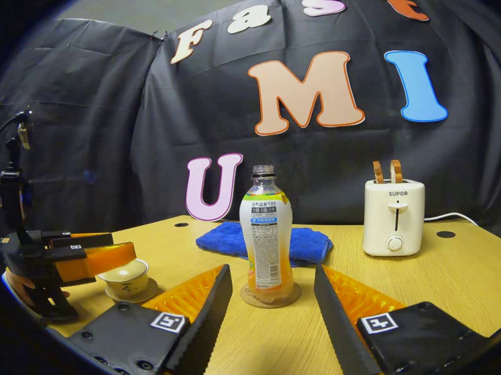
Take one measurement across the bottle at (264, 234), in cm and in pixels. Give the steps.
Physical size ≈ 5.7 cm
Edge pixels: (243, 235), (291, 233)
Size in pixels = √((291 - 243)² + (235 - 233)²) = 48 px
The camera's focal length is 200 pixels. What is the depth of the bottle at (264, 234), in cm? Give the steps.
Depth = focal length · physical size / size in pixels = 200 · 5.7 / 48 = 23.8 cm
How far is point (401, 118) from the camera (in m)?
0.538
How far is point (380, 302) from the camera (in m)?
0.081
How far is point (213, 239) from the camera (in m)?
0.484
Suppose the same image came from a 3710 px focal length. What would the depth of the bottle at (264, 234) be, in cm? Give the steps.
Depth = focal length · physical size / size in pixels = 3710 · 5.7 / 48 = 440.6 cm
